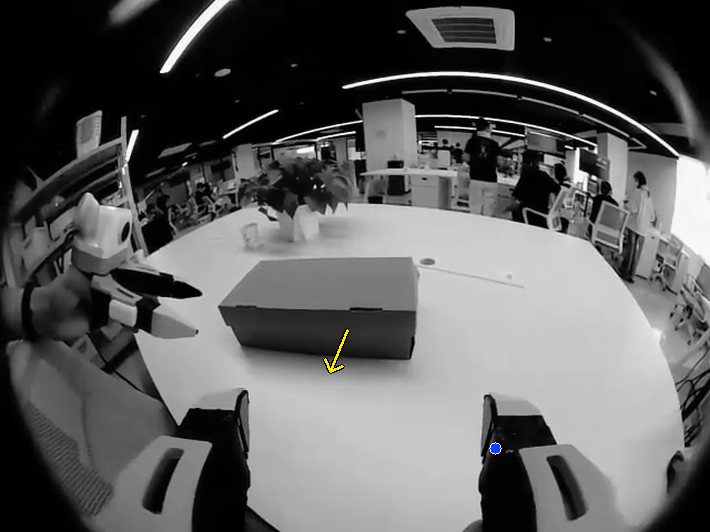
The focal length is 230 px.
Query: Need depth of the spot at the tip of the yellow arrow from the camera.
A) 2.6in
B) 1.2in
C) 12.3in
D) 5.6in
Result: C
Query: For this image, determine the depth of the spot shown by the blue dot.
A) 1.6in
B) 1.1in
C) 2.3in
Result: C
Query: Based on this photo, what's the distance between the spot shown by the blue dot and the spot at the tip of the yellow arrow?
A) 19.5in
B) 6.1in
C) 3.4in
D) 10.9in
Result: D
